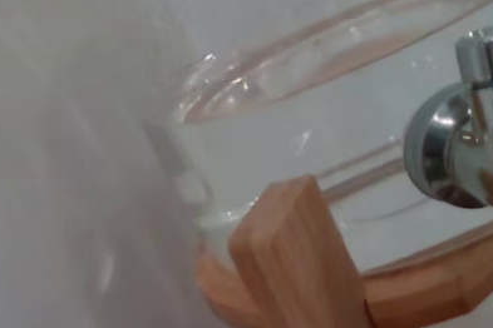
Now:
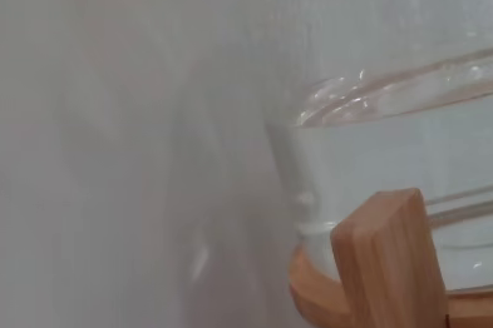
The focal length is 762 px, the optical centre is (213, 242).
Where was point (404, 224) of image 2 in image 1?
[303, 217]
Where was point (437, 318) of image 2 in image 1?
[355, 306]
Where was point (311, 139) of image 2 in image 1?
[191, 136]
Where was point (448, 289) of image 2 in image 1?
[361, 271]
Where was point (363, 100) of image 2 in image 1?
[243, 81]
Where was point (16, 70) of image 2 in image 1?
out of view
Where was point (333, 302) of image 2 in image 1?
[247, 302]
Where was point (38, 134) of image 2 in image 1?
out of view
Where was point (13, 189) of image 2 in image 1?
out of view
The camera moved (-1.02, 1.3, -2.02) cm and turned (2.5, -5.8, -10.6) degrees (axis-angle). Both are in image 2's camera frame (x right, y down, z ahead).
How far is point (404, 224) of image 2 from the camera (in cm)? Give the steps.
Match in image 1: (303, 217)
Lens distortion: small
Without the rotation = (303, 217) rotated by (-2.5, 5.8, 10.6) degrees = (382, 274)
Shift in y = 274 - 224 = 50 px
Pixels from centre = 274 - 242 = 32 px
Depth = (focal length * move down - pixels from centre * move ahead) / shift = (762 * 1.3 - 32 * (-2.02)) / 50 = (990.6 - (-64.64)) / 50 = 1055.24 / 50 = 21.1 cm
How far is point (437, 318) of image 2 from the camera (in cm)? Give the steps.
Match in image 1: (355, 306)
Lens distortion: small
Without the rotation = (355, 306) rotated by (-2.5, 5.8, 10.6) degrees = (419, 374)
Shift in y = 374 - 318 = 56 px
Pixels from centre = 374 - 242 = 132 px
Depth = (focal length * move down - pixels from centre * move ahead) / shift = (762 * 1.3 - 132 * (-2.02)) / 56 = (990.6 - (-266.64)) / 56 = 1257.24 / 56 = 22.5 cm
